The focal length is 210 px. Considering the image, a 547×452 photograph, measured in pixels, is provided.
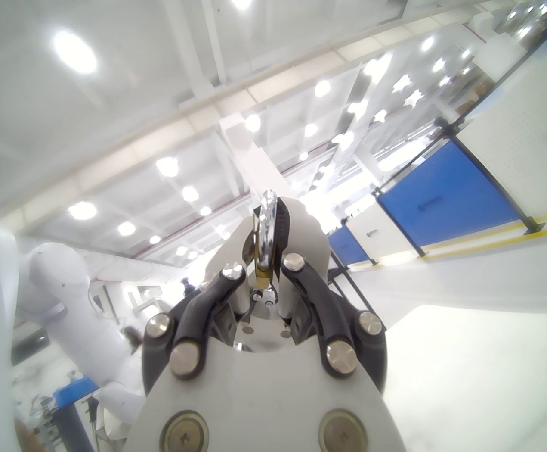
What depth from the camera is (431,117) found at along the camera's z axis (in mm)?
5492

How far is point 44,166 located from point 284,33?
3.623 metres

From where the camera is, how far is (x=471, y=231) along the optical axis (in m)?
2.232

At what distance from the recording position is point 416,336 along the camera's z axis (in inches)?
19.79

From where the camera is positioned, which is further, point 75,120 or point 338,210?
point 338,210

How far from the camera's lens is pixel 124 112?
95.72 inches

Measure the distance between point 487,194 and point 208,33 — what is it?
3.415 meters

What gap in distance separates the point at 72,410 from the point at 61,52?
427.6cm

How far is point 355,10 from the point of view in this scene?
281.1cm

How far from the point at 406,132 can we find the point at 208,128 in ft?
19.250

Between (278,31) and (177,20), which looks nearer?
(177,20)

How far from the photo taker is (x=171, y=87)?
249.7 centimetres

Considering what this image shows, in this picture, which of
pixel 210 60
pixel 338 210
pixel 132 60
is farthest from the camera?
pixel 338 210

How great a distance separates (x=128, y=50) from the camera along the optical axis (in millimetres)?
1941

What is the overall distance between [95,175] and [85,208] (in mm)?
975

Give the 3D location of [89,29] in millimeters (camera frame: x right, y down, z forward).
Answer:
(-1730, -1841, 1634)

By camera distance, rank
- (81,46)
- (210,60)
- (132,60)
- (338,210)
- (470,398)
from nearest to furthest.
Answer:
(470,398), (81,46), (132,60), (210,60), (338,210)

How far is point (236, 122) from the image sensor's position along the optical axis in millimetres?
2469

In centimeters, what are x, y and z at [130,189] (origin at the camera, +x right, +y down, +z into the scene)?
(-231.9, -57.7, 319.8)

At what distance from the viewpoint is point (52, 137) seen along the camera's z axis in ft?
7.142

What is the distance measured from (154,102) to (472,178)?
146.50 inches

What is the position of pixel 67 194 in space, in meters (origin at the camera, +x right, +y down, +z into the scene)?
(-2.485, -0.368, 2.302)

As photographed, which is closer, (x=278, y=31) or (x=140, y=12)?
(x=140, y=12)
